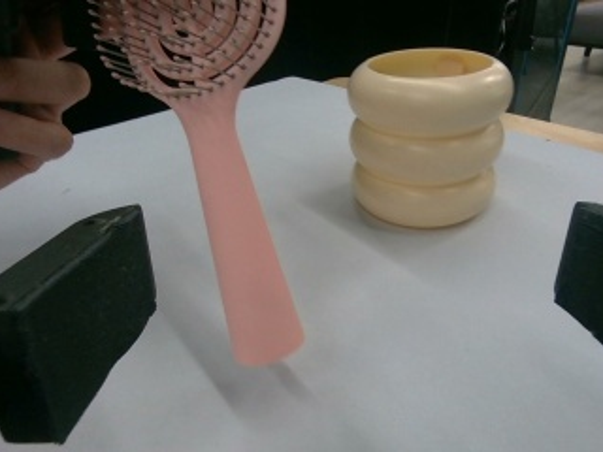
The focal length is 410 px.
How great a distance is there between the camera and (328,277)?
24.6 centimetres

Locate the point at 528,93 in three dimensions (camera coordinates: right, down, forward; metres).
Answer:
(0.930, -0.544, 1.616)

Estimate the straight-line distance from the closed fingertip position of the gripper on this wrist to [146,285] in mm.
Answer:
54

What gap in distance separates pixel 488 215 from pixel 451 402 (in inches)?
6.16

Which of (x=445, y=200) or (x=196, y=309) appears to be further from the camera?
(x=445, y=200)

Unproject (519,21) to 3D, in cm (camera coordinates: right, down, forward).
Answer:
(73.3, -68.9, 132.9)

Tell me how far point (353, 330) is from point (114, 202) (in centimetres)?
24.4

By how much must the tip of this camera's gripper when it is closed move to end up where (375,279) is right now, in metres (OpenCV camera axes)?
(0.029, 0.025, 0.129)

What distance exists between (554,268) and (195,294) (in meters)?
0.213

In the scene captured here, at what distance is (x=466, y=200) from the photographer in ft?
0.861

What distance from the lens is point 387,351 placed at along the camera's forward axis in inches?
7.77

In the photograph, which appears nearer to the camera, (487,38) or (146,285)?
(146,285)

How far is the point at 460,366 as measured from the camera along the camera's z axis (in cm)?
18.5

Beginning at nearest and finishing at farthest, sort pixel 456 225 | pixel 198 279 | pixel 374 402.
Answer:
pixel 374 402 < pixel 198 279 < pixel 456 225

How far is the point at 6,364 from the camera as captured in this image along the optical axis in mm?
59

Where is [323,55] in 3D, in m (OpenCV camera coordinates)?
(0.059, -0.456, 1.092)

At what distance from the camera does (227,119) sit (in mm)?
159

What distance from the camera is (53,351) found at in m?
0.063

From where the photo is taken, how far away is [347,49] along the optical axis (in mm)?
1165

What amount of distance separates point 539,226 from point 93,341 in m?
0.278

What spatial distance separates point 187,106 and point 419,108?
0.424 feet

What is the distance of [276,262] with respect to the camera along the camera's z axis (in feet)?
0.564

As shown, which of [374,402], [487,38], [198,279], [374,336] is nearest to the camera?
[374,402]

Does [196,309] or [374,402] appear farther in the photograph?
[196,309]

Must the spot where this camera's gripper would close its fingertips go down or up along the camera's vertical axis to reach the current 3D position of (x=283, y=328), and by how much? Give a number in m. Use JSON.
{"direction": "down", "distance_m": 0.036}

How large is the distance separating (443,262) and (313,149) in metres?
0.200

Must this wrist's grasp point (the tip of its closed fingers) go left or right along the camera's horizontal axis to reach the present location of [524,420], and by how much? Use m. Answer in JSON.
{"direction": "right", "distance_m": 0.075}
